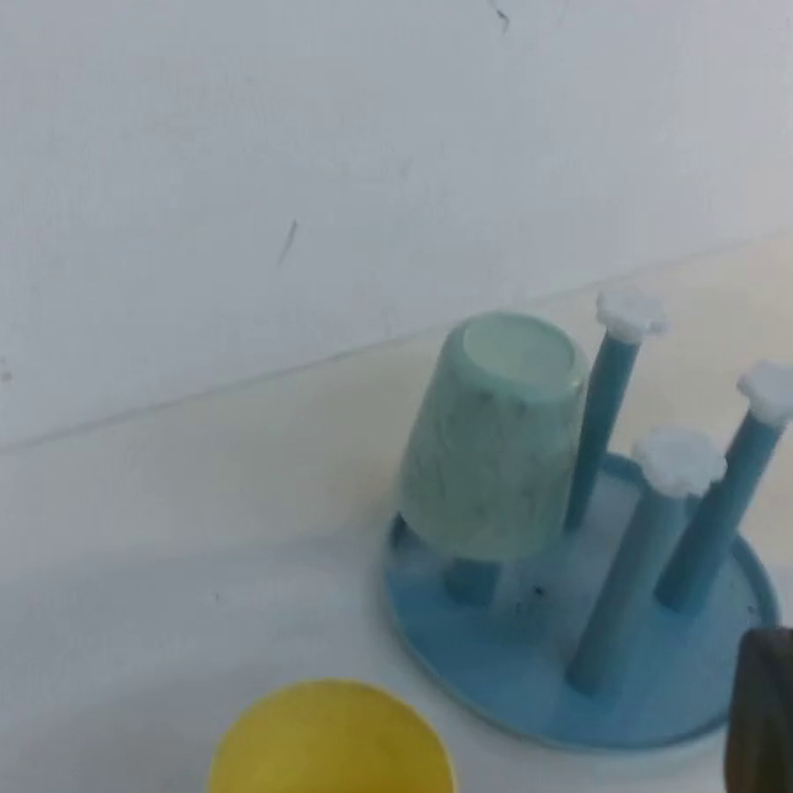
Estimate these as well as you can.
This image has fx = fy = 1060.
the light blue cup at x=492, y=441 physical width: 6.8 cm
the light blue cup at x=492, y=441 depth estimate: 42.7 cm
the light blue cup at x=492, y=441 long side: 10.7 cm
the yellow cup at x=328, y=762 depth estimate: 38.4 cm
